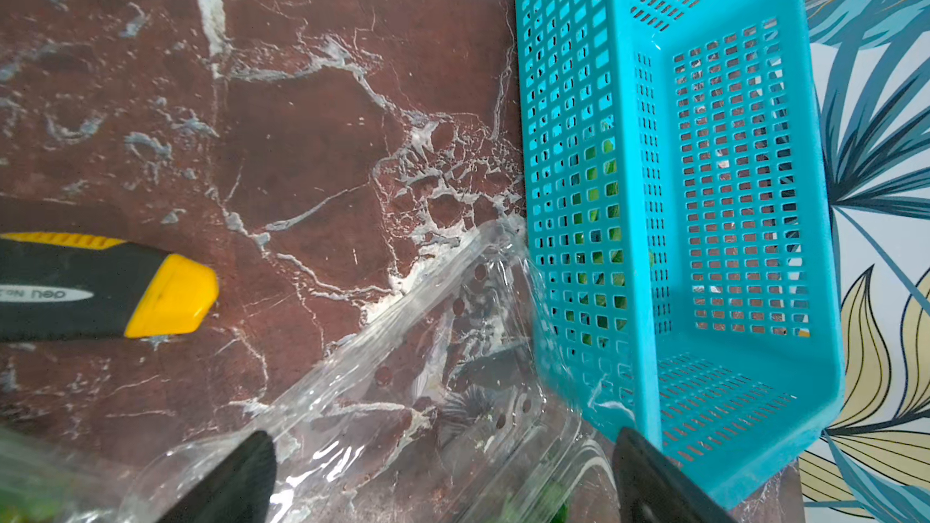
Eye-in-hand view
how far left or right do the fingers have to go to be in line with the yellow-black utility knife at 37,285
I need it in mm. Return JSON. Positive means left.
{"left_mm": 140}
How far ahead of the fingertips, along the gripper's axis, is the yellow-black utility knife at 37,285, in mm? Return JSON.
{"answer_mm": 44}
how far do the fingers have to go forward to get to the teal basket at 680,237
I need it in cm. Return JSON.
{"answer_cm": 26.1}
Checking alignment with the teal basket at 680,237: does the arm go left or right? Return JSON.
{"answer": "right"}
